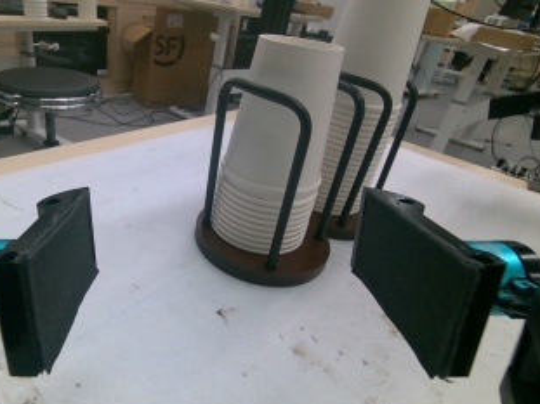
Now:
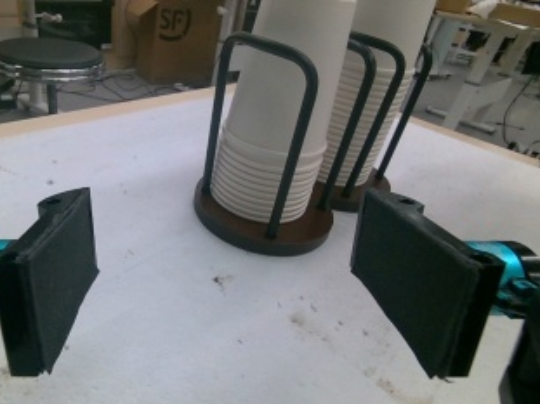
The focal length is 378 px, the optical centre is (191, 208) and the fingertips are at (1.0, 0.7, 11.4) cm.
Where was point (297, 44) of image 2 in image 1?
[291, 90]
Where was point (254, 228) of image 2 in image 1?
[254, 260]
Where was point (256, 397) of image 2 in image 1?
out of view
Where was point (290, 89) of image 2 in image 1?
[285, 129]
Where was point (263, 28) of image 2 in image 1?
[257, 76]
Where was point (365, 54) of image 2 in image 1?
[354, 94]
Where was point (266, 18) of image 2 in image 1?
[260, 67]
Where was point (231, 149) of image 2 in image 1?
[230, 185]
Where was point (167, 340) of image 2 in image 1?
[174, 375]
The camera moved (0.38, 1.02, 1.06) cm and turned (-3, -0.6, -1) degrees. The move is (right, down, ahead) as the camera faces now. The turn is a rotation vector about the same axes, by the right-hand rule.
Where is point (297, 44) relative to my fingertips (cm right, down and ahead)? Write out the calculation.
Same point in image 1: (291, 90)
Lens distortion: small
Corrected for the turn = (291, 90) rotated by (3, 0.6, 1) degrees = (299, 69)
Disparity in y = 69 − 44 = 25 px
Pixels from centre = 69 − 208 = -139 px
Depth = (focal length × move down − pixels from centre × move ahead) / disparity = (378 × 1.02 − (-139) × 1.06) / 25 = (385.56 − (-147.34)) / 25 = 532.9 / 25 = 21.3 cm
Right of the camera = (x − centre x) × depth / focal length = (297 − 191) × 21.3 / 378 = 6.0 cm
Down from the camera = (y − centre y) × depth / focal length = (44 − 208) × 21.3 / 378 = -9.2 cm
From the fingertips = (right, down, depth) − fingertips = (6.0, -9.2, 21.3) − (1.0, 0.7, 11.4) = (5.0, -9.9, 9.9) cm
If I closed now, would that point be between the fingertips? no
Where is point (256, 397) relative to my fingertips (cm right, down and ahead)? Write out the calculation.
Same point in image 1: out of view, so can't triangulate
Depth by eye ≈ 17.1 cm
Right of the camera ≈ 3.0 cm
Down from the camera ≈ 8.7 cm
From the fingertips = (right, down, depth) − fingertips = (3.0, 8.7, 17.1) − (1.0, 0.7, 11.4) = (2.0, 8.0, 5.7) cm
If I closed now, would that point be between the fingertips? no
